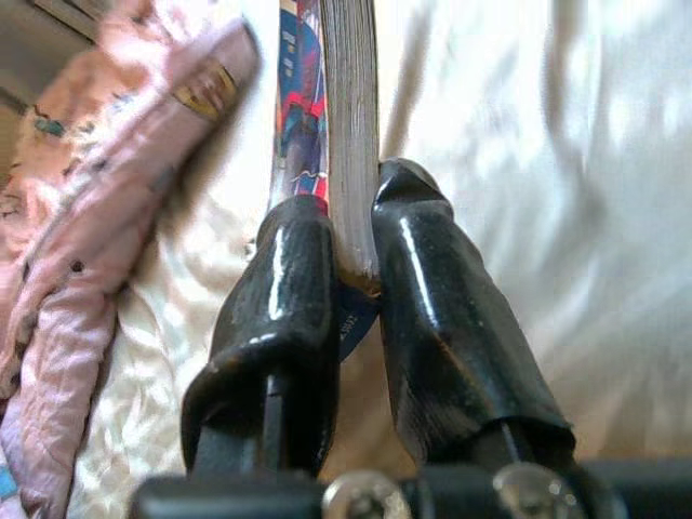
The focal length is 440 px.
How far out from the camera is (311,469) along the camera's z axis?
75 millimetres

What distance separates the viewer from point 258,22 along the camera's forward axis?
2.010 feet

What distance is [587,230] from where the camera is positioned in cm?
20.9

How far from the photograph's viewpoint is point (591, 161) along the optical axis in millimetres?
224

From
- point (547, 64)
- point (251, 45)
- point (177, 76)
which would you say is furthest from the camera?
point (251, 45)

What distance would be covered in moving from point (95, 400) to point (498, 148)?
39.3cm

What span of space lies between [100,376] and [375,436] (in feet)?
1.002

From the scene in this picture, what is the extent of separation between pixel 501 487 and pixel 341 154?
6.0 centimetres

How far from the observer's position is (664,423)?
0.168 m

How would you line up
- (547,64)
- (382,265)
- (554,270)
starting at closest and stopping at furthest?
(382,265) → (554,270) → (547,64)

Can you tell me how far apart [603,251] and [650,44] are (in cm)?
13.1

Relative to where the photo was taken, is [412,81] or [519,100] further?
[412,81]

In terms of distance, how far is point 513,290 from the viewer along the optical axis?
21.6 cm

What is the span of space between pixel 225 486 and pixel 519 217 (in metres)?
0.218

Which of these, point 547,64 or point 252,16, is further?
point 252,16

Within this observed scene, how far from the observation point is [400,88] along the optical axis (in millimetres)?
346

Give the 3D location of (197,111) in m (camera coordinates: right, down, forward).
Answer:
(-0.160, -0.162, 0.477)

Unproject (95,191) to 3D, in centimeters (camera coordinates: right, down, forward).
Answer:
(-25.0, -6.7, 43.8)

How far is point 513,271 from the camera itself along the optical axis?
0.722ft

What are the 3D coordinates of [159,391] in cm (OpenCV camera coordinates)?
(-14.5, 10.8, 34.4)

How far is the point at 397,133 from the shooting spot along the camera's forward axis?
32.2 cm

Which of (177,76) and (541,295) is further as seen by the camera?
(177,76)

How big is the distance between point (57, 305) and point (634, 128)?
1.565 ft
